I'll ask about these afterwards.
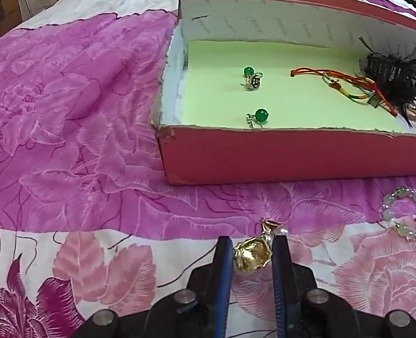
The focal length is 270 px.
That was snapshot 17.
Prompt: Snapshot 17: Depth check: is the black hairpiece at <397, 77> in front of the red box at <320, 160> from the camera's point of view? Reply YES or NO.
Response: NO

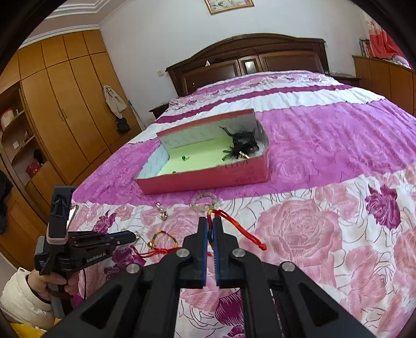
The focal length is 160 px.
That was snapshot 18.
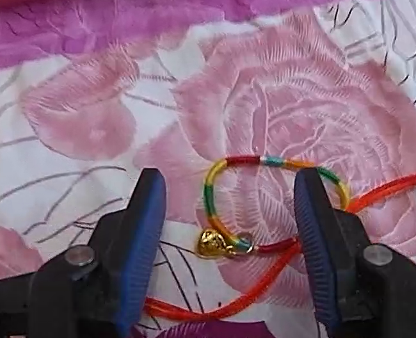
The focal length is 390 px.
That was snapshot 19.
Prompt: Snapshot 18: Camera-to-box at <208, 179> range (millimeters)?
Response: 281

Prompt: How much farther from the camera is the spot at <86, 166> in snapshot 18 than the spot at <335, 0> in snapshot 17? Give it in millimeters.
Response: 1379

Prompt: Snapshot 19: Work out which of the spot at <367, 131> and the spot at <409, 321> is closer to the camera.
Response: spot at <409, 321>

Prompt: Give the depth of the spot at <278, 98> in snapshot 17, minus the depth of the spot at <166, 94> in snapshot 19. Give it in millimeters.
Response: 70

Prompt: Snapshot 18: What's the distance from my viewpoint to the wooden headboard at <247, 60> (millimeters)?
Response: 1526

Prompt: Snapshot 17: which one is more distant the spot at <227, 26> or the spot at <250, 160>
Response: spot at <227, 26>

